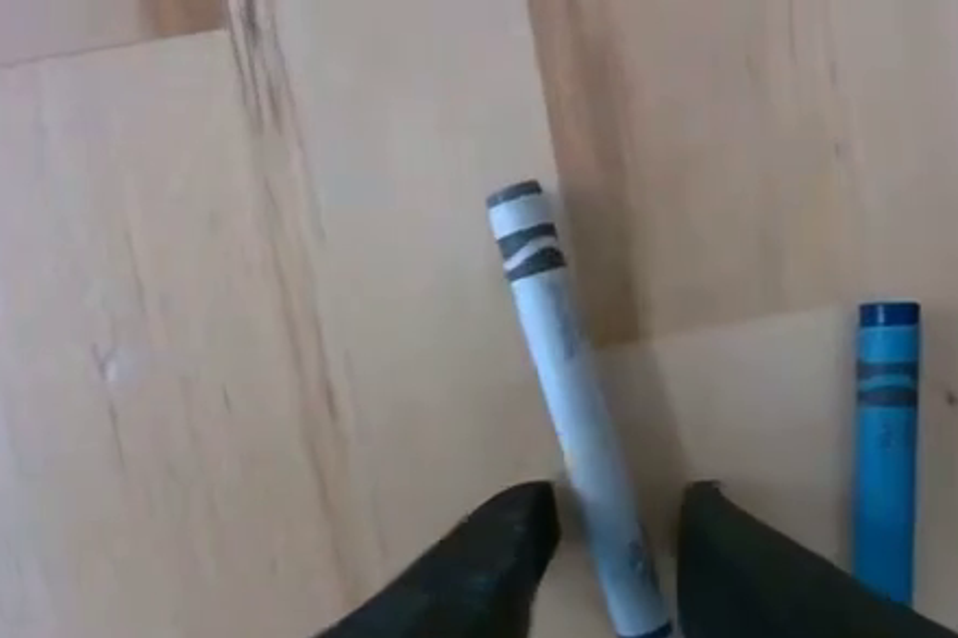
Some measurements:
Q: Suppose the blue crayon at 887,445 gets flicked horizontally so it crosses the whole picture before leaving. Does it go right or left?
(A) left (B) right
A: (A) left
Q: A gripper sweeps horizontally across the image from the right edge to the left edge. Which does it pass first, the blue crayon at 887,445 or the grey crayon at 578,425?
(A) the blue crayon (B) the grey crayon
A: (A) the blue crayon
